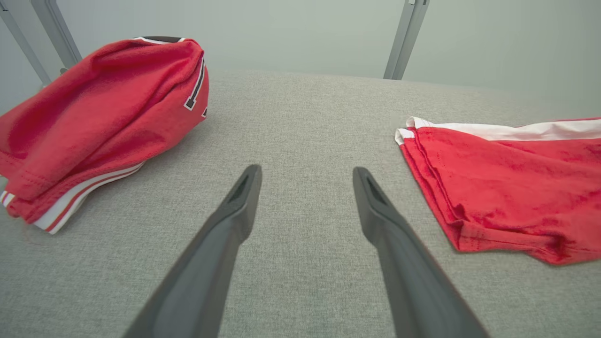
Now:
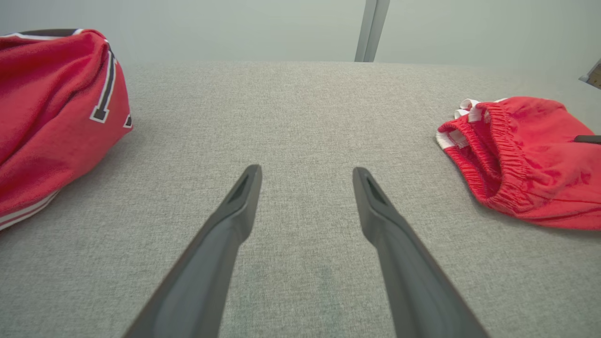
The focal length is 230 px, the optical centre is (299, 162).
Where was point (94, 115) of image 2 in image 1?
[186, 103]
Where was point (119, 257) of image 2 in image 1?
[196, 212]
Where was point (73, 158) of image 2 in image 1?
[167, 134]
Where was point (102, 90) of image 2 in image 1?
[194, 85]
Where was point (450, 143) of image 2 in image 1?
moved
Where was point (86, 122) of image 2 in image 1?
[180, 108]
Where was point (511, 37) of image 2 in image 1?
[538, 65]
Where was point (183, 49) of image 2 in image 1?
[230, 60]
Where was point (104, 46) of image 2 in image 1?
[201, 52]
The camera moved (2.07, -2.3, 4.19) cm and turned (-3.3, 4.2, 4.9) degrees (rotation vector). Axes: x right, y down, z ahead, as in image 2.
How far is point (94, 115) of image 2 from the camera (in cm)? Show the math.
Same point in image 1: (186, 103)
Lens distortion: too large to triangulate
Depth ~ 15.5 cm
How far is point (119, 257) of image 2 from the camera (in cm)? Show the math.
Same point in image 1: (196, 212)
Lens distortion: too large to triangulate
Depth ~ 14.4 cm
